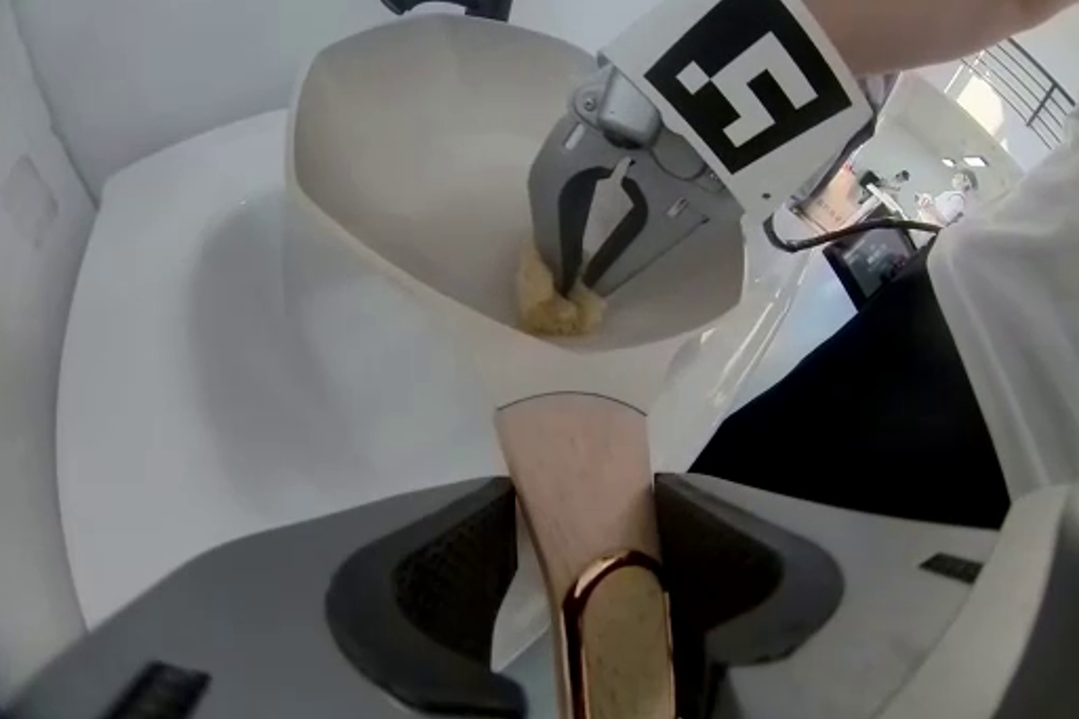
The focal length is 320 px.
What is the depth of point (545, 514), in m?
0.08
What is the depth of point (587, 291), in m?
0.20
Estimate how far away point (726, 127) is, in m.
0.10
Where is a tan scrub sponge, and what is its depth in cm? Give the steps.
Pixel: (547, 314)
Endpoints: (518, 280), (588, 333)
Size in the image = √((588 − 518)² + (333 − 280)²) = 88 px
Physical size ≈ 5.6 cm
Distance from the camera = focal length × physical size / size in the image = 320 × 5.6 / 88 = 20.4 cm
